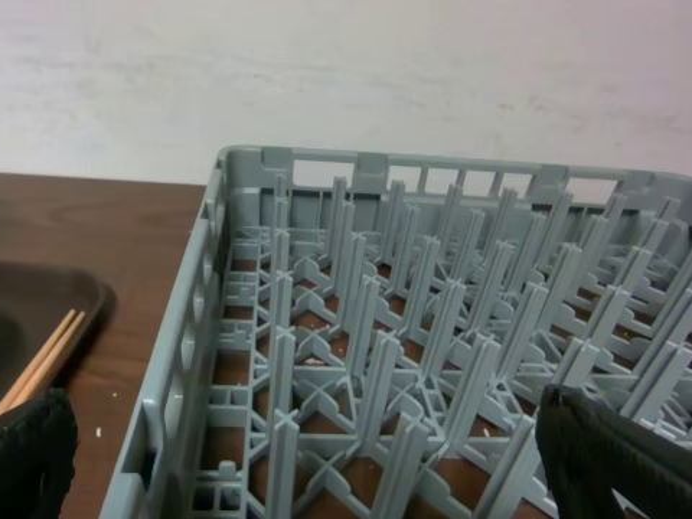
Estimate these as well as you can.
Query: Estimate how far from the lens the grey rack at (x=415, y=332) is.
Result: 37.1 cm
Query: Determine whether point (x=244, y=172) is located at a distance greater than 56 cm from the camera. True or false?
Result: false
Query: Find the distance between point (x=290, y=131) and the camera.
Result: 56.7 cm
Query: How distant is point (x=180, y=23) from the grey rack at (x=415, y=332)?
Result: 41.2 cm
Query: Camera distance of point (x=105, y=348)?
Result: 32.4 cm
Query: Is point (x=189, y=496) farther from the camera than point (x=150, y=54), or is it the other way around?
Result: point (x=150, y=54)
